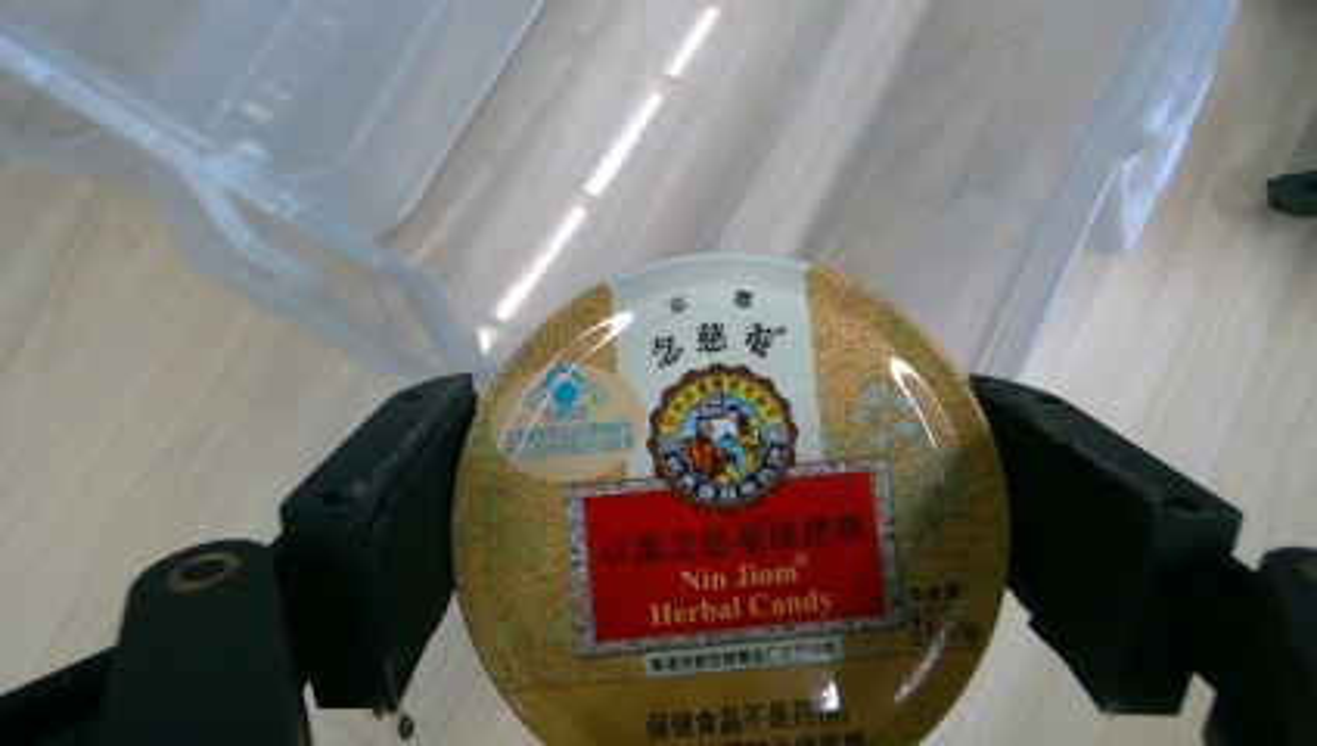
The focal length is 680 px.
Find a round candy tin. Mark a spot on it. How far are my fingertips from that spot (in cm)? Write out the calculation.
Where the fingertips would meet: at (716, 418), depth ≈ 11.4 cm
Round candy tin: at (728, 514), depth ≈ 7.8 cm
Ahead = object depth − fingertip depth = 7.8 − 11.4 = -3.6 cm
Right of the fingertips ≈ -0.2 cm
Down from the fingertips ≈ 0.9 cm
Total distance = √(ahead² + right² + down²) = √((-3.6)² + (-0.2)² + 0.9²) = 3.7 cm
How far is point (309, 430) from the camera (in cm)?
23.6
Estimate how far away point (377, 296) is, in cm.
24.4
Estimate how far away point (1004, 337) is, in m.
0.244
